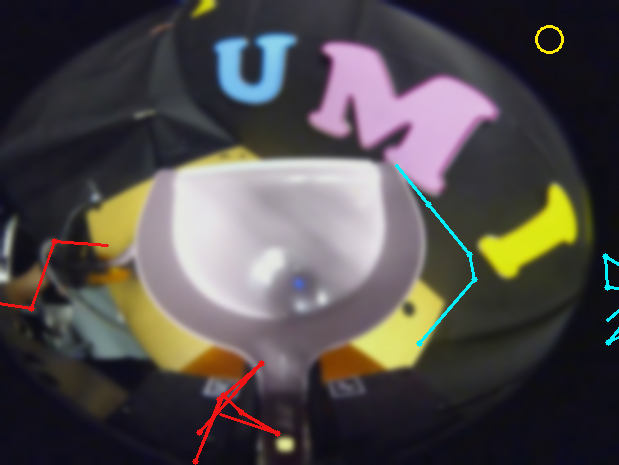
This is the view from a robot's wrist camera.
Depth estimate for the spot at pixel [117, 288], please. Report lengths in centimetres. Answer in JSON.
{"value_cm": 33.7}
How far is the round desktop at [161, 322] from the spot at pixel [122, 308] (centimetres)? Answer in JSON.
{"value_cm": 12.5}
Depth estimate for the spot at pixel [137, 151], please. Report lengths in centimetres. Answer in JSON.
{"value_cm": 70.2}
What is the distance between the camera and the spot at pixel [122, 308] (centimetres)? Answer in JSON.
{"value_cm": 31.4}
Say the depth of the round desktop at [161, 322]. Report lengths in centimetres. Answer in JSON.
{"value_cm": 33.6}
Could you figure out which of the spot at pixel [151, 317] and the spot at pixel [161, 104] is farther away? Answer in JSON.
{"value": "spot at pixel [161, 104]"}
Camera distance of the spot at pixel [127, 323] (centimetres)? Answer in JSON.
{"value_cm": 29.5}
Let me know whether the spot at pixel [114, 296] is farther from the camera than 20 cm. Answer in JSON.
{"value": true}
